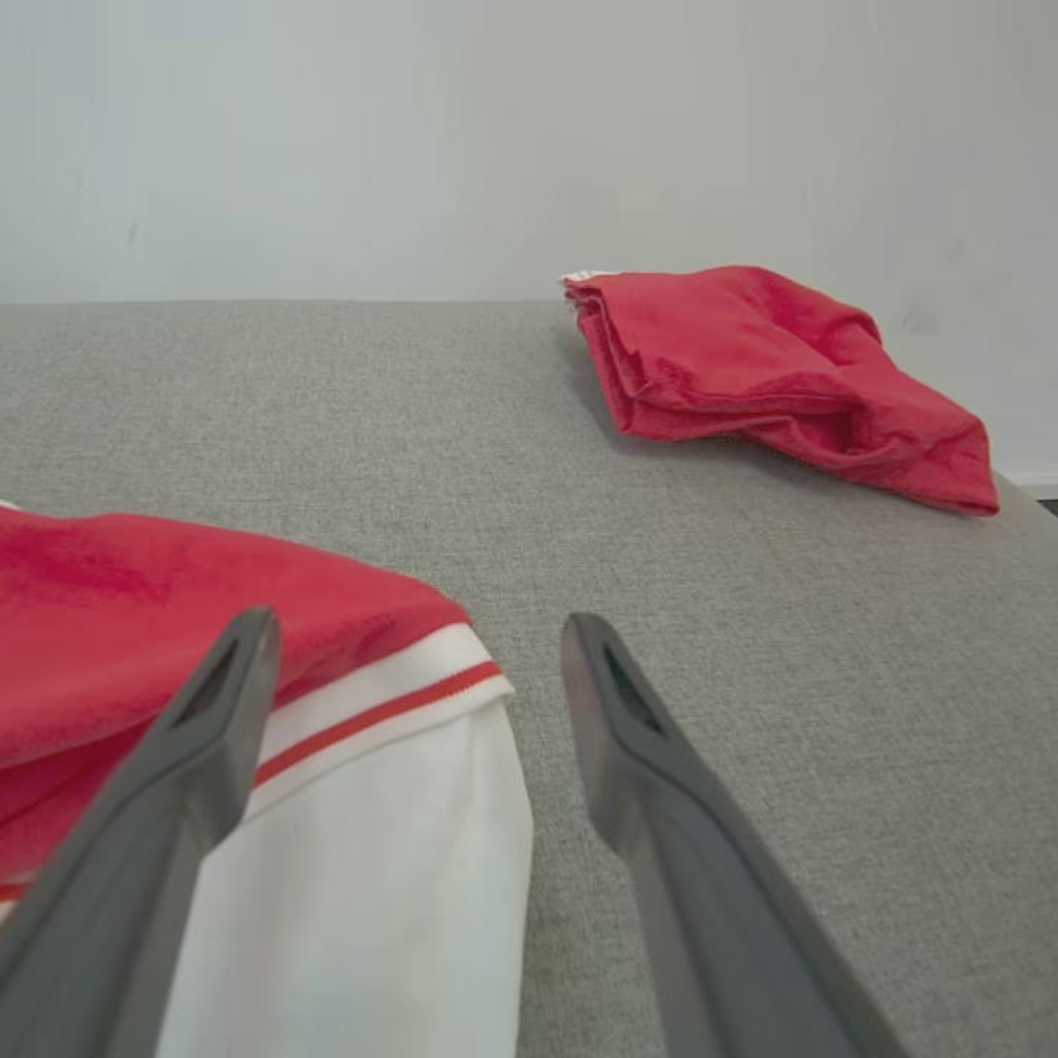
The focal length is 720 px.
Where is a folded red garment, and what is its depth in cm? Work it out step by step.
Pixel: (770, 366)
Opposite edges: (577, 324), (979, 418)
Apparent span = √((979 - 577)² + (418 - 324)²) = 413 px
Physical span ≈ 15.8 cm
Depth = focal length × physical span / apparent span = 720 × 15.8 / 413 = 27.5 cm
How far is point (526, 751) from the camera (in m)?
0.178
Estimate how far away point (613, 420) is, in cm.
28.0
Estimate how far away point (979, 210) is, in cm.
64.1
